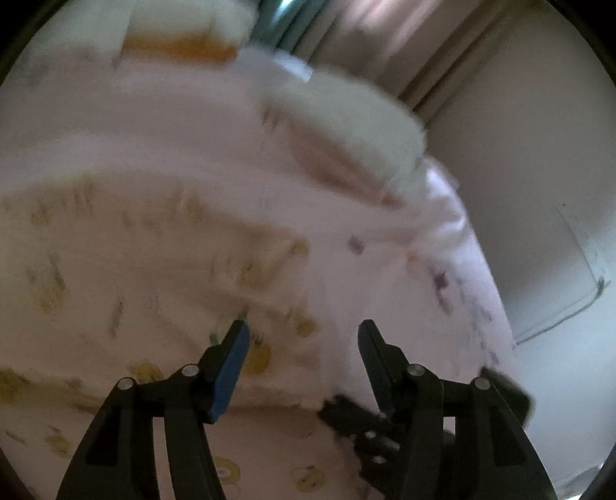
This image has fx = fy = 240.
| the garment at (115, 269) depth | 141 mm |
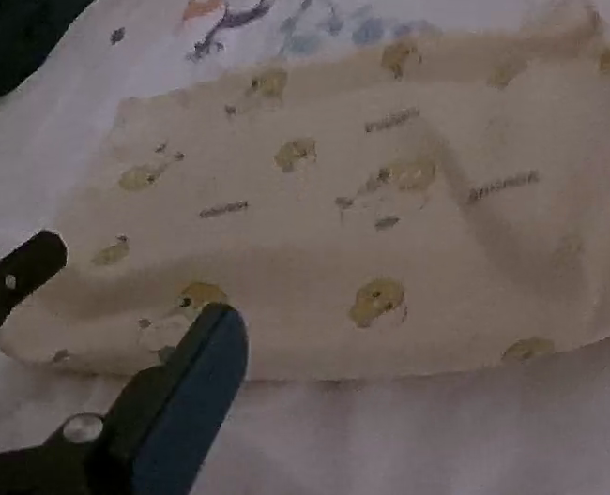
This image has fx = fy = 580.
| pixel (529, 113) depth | 233 mm |
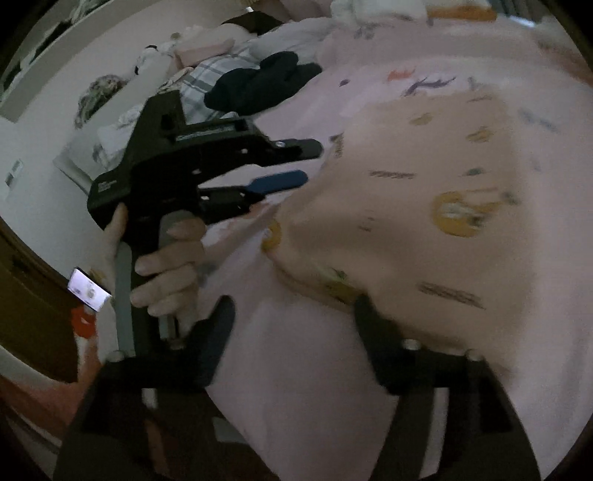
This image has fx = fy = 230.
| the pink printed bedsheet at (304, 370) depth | 113 mm |
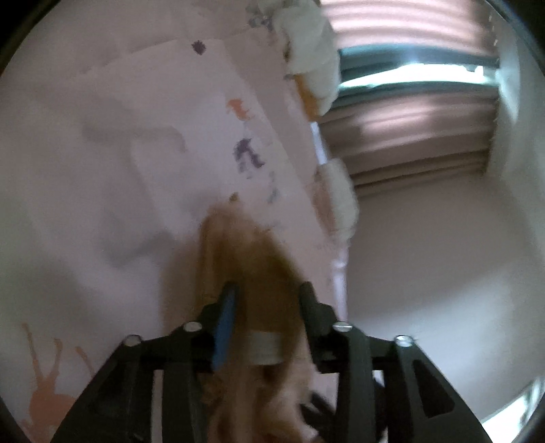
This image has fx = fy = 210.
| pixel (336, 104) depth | 1064 mm |
